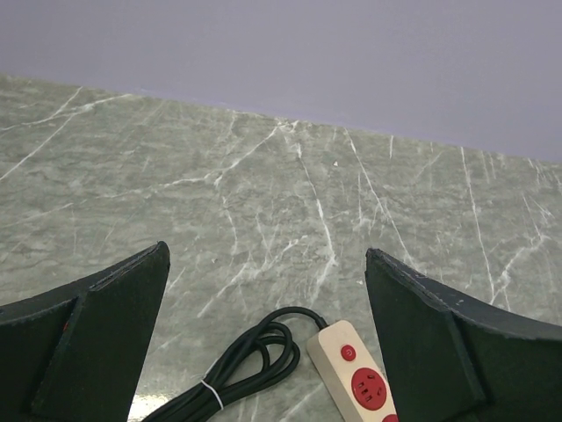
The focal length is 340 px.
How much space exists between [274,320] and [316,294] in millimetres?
61

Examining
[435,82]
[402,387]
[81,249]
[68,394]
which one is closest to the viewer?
[68,394]

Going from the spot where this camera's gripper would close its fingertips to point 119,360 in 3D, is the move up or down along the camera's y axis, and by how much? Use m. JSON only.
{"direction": "down", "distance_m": 0.028}

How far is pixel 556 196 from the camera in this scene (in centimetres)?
63.4

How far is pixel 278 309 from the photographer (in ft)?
1.24

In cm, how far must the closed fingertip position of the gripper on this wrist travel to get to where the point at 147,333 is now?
5.6

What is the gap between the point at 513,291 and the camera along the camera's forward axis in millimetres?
474

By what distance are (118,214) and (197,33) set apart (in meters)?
0.26

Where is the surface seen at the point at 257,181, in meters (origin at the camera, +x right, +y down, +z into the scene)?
(-0.031, -0.044, 0.478)

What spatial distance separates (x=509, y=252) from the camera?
1.695 feet

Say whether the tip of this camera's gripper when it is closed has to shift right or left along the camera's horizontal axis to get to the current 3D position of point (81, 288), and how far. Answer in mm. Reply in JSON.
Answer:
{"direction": "left", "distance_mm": 49}

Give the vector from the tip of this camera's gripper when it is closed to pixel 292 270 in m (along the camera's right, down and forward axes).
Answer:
(0.021, 0.050, 0.261)

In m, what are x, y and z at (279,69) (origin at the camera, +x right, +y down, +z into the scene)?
(0.000, -0.212, 0.507)

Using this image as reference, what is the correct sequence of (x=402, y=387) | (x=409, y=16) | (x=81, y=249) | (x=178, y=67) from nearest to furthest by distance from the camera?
(x=402, y=387), (x=81, y=249), (x=409, y=16), (x=178, y=67)

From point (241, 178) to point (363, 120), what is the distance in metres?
0.26

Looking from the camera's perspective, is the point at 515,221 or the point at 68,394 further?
the point at 515,221

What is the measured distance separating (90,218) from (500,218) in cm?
59.9

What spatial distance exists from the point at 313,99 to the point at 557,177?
1.710 feet

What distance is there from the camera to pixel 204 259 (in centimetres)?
39.0

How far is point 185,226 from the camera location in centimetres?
41.0

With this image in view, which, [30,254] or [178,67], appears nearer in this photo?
[30,254]

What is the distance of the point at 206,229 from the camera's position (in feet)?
1.36

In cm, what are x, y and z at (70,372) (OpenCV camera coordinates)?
(-5.0, 3.8, 8.1)

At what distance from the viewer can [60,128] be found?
0.45 meters

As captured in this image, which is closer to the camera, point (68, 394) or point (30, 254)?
point (68, 394)

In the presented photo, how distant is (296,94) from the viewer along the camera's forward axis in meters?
0.54

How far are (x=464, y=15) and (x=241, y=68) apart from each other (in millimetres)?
314
